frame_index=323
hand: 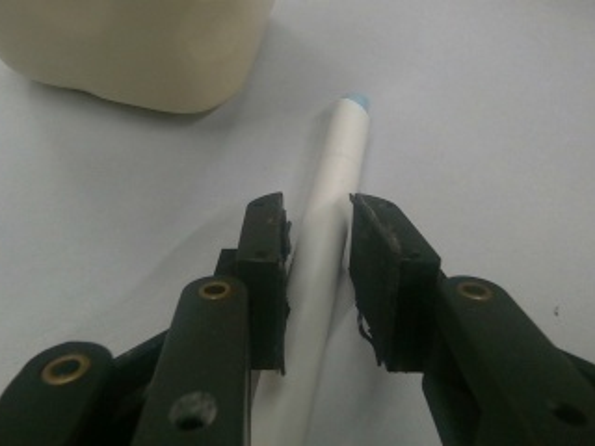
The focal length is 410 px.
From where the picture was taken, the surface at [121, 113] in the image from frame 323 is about 129 mm away.
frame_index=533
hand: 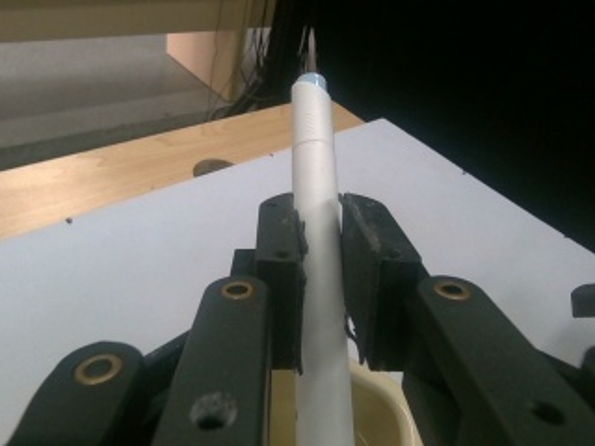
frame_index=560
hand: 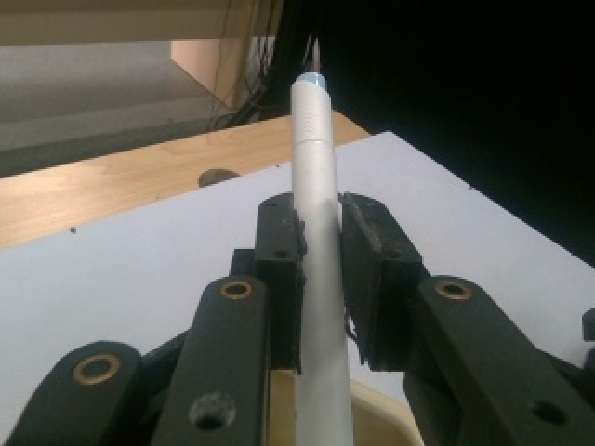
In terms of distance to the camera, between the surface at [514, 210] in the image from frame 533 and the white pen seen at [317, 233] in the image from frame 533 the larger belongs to the surface at [514, 210] in the image from frame 533.
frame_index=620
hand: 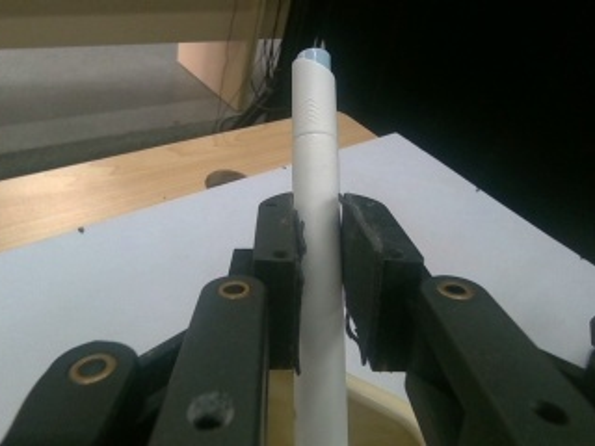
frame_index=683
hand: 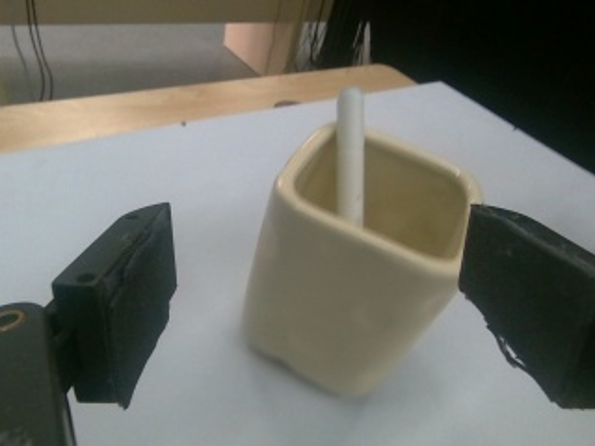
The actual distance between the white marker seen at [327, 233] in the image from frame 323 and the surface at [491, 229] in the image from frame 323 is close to 59 mm.
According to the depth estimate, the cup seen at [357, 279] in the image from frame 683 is 154 mm from the camera.
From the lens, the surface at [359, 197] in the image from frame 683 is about 196 mm away.
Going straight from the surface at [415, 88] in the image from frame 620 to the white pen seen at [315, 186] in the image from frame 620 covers 1131 mm.
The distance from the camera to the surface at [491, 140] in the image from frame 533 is 987 mm.
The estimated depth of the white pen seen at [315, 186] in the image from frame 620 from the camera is 123 mm.
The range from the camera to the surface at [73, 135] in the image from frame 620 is 1476 mm.
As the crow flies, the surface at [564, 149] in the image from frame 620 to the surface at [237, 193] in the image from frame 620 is 811 mm.
